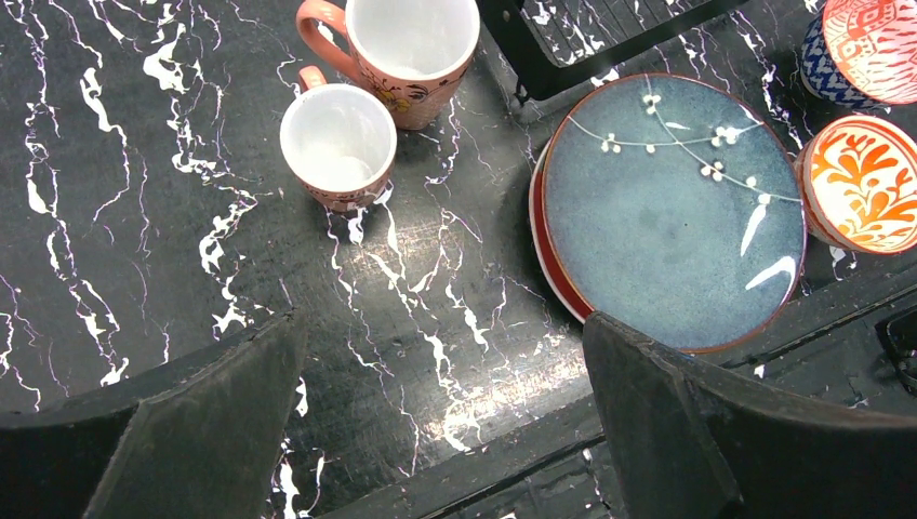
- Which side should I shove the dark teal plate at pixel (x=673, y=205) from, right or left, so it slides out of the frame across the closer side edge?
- left
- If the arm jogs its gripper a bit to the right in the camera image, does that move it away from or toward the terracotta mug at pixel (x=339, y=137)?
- away from
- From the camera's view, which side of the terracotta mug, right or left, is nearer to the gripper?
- right
